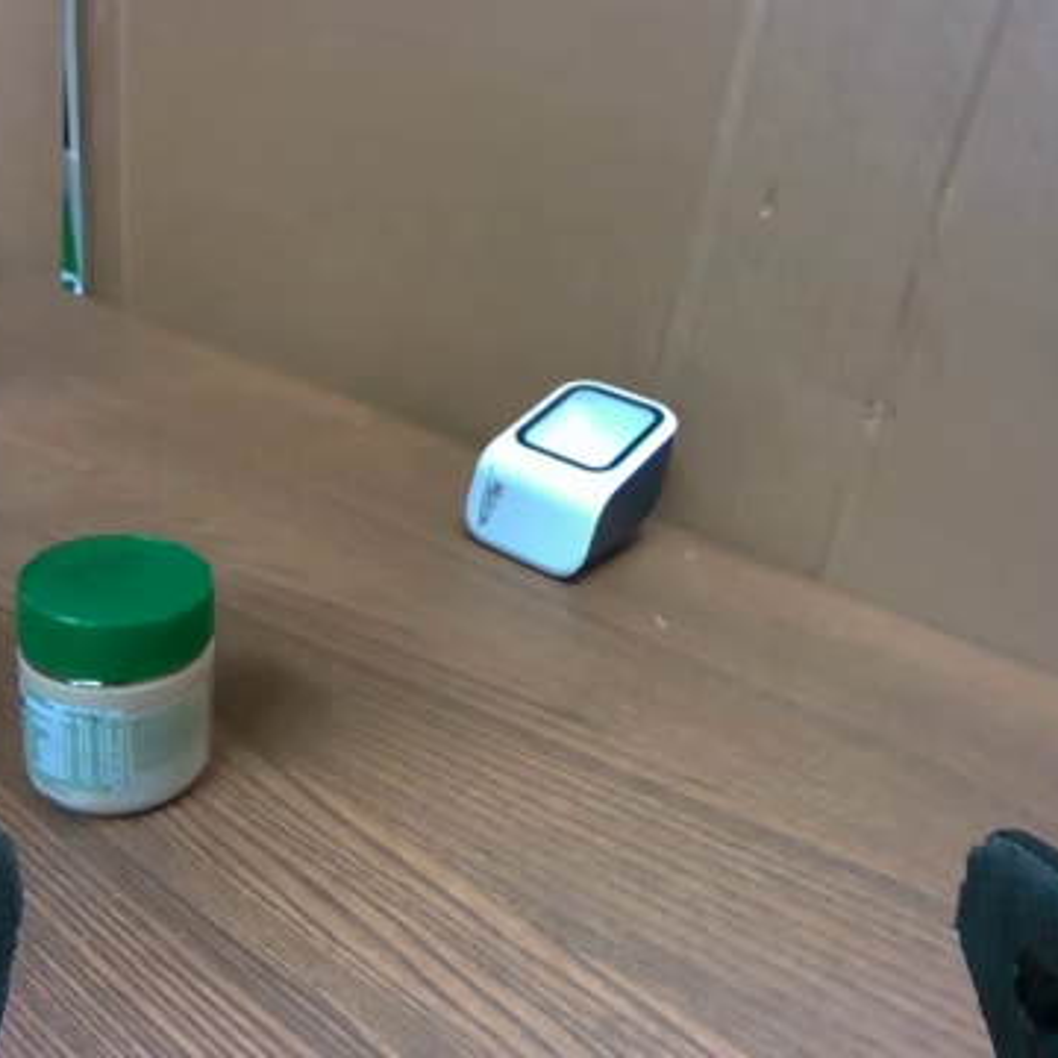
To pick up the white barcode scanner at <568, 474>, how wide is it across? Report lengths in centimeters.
10.9cm
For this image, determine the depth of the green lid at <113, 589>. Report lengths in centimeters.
33.0cm
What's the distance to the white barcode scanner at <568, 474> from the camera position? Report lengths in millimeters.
567mm
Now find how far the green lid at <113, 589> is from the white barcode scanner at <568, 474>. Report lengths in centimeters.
29.8cm
